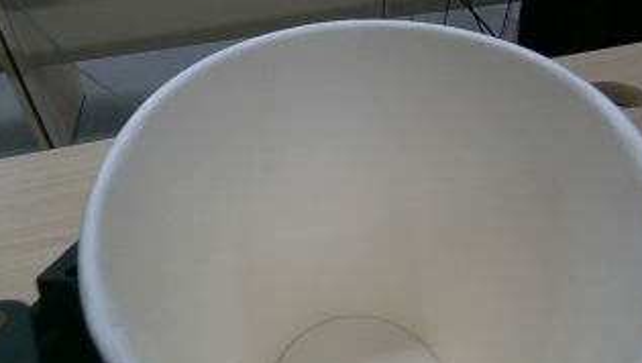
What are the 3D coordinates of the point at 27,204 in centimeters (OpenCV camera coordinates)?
(-18.8, 1.5, 28.0)

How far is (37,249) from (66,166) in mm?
87

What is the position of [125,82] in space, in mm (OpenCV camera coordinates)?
(-781, -395, 1749)

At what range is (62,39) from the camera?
4.287ft

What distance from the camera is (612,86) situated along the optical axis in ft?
1.25

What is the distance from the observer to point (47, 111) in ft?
4.59

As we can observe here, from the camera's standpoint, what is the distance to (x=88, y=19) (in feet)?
4.26

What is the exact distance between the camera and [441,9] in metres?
1.60

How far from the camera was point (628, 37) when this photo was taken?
1.17m

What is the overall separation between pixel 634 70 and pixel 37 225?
0.50 m

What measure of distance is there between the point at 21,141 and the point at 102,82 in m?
0.37

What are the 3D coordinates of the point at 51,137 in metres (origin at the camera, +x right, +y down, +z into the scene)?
(-0.882, -0.144, 1.432)

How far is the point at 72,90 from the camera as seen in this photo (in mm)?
1589

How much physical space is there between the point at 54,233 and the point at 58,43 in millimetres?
1305

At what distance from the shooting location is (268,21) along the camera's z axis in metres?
1.46

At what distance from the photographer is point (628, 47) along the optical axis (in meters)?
0.45
